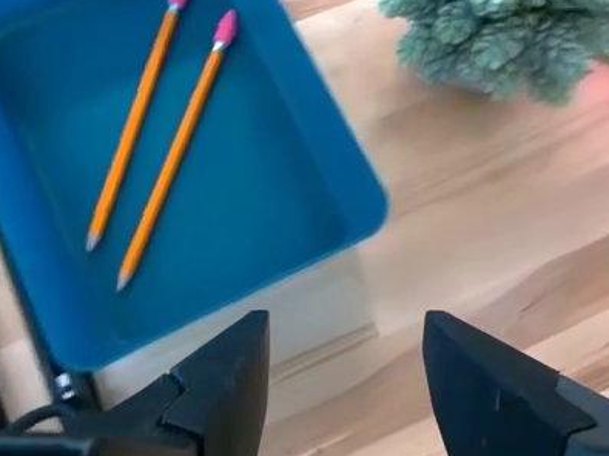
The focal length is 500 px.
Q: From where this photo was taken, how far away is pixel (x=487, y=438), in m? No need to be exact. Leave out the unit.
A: 0.08
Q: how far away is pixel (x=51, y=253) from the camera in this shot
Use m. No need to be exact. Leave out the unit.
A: 0.29
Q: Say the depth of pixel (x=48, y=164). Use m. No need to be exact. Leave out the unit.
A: 0.33
